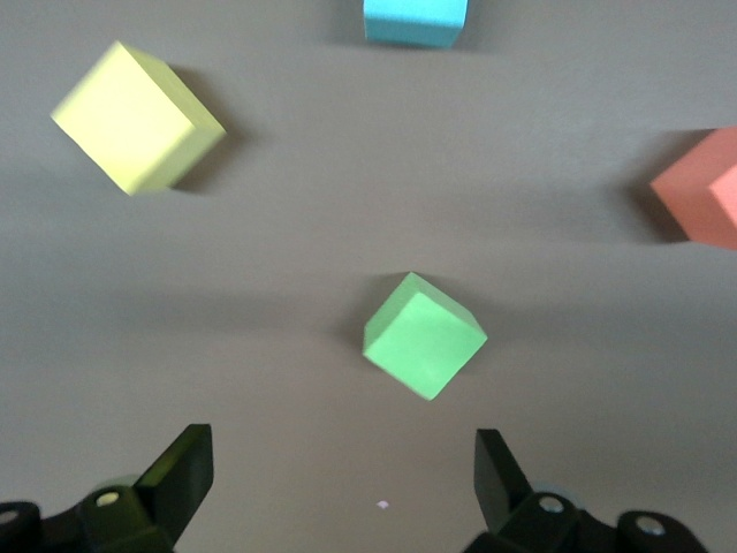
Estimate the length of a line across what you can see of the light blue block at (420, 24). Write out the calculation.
Actual size ≈ 6.0 cm
Edges: (365, 24), (463, 24)
Apparent size = 463 - 365 = 98 px
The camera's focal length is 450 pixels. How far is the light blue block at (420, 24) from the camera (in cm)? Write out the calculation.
Distance from the camera = focal length * actual size / apparent size = 450 * 6.0 / 98 = 27.6 cm
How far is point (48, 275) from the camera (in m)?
0.357
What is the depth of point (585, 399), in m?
0.381
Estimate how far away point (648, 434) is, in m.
0.389
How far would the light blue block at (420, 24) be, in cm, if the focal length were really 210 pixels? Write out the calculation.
Distance from the camera = focal length * actual size / apparent size = 210 * 6.0 / 98 = 12.9 cm
